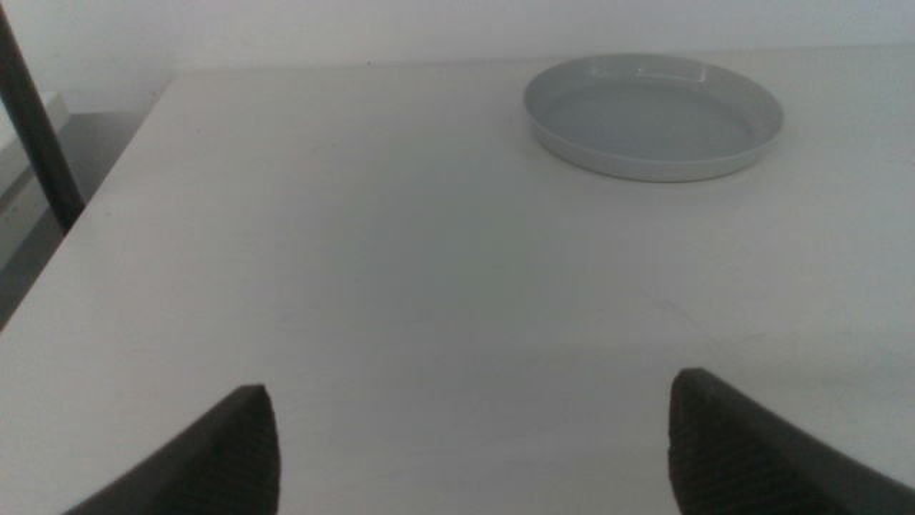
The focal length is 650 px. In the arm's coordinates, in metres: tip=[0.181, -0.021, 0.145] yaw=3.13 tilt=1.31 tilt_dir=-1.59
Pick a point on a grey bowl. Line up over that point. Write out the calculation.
Grey bowl: pixel (654, 116)
Spot straight below the gripper: below the picture
Gap right in the picture ≈ 0.153 m
Gap up in the picture ≈ 0.389 m
Picture right, in the arm's axes = (cos(yaw), sin(yaw)) = (cos(3.13), sin(3.13)) = (-1.000, 0.012)
Picture up, in the arm's axes = (-sin(yaw), cos(yaw)) = (-0.012, -1.000)
Move = gap right × picture right + gap up × picture up = 0.153 × (-1.000, 0.012) + 0.389 × (-0.012, -1.000) = (-0.158, -0.387) m
Target = tip + move = (0.181, -0.021) + (-0.158, -0.387) = (0.023, -0.408) m
Length of the move = √((-0.158)² + (-0.387)²) = 0.418 m
Lined up already (within 0.02 m)? 0.418 ≥ 0.02, so no
